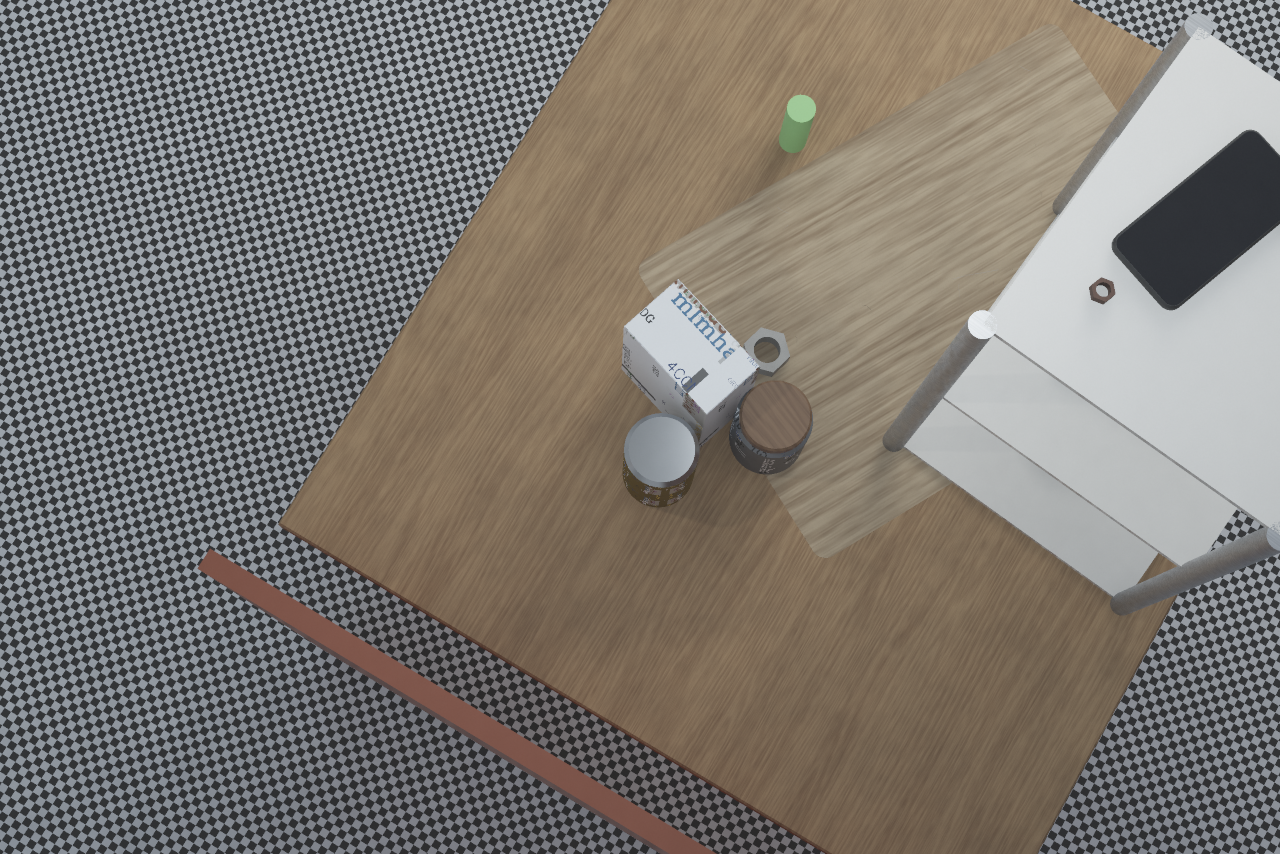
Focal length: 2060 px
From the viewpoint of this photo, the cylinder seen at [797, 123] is 6.2 ft away.
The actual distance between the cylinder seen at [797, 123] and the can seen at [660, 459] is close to 1.1 ft.
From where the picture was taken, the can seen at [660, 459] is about 5.9 ft away.
